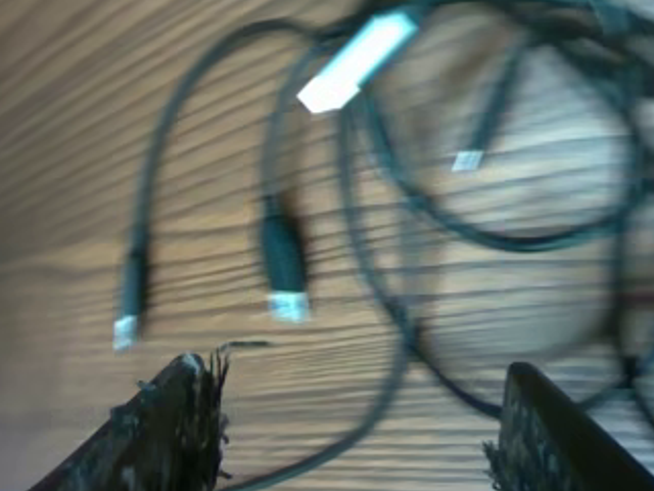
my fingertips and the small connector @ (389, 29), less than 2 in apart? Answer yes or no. No
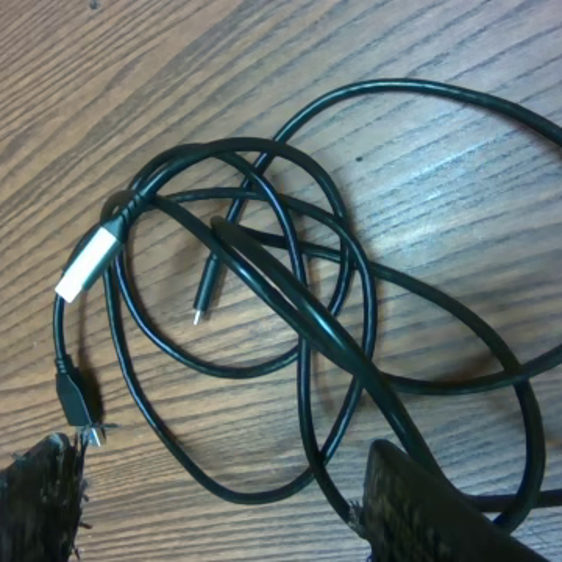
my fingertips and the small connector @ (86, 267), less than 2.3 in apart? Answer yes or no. No
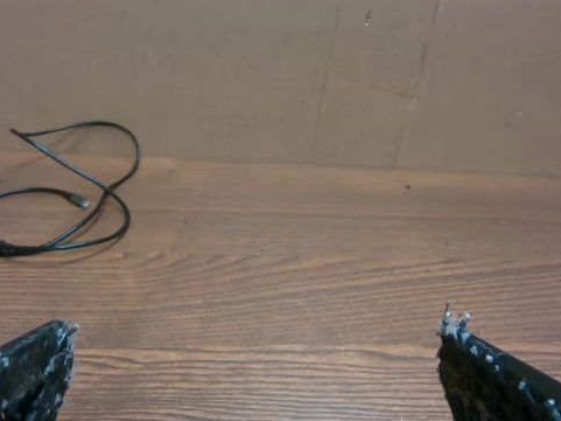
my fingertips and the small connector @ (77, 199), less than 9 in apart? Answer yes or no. No
